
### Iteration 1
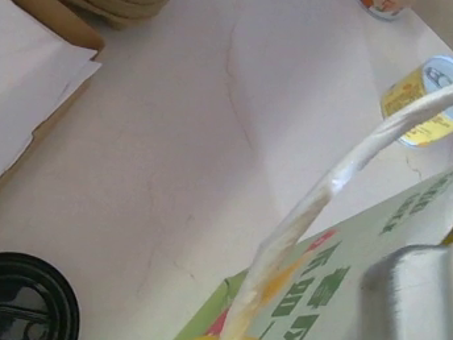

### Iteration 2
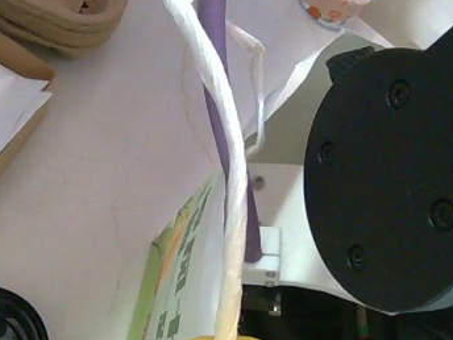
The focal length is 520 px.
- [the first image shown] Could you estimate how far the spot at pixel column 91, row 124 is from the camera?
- 403 millimetres.
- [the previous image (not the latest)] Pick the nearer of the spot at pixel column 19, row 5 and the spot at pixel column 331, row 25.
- The spot at pixel column 19, row 5.

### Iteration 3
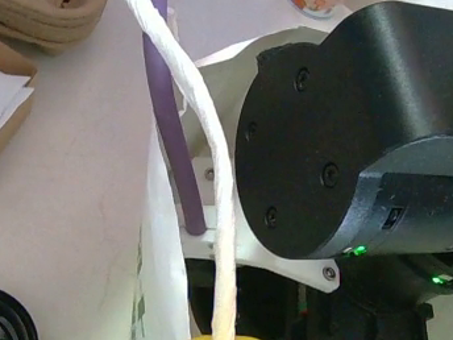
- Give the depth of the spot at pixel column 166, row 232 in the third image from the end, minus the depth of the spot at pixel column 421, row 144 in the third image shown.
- 291 millimetres.
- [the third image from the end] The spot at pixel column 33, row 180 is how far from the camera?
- 369 millimetres.

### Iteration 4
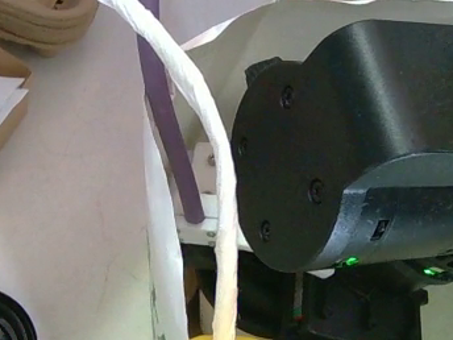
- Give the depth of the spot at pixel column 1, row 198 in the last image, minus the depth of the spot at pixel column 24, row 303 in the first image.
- 50 millimetres.
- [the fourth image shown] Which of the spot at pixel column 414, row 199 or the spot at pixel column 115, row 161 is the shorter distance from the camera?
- The spot at pixel column 414, row 199.
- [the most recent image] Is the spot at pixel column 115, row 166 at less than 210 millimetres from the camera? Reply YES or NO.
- NO.
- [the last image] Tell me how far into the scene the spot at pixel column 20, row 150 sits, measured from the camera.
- 402 millimetres.
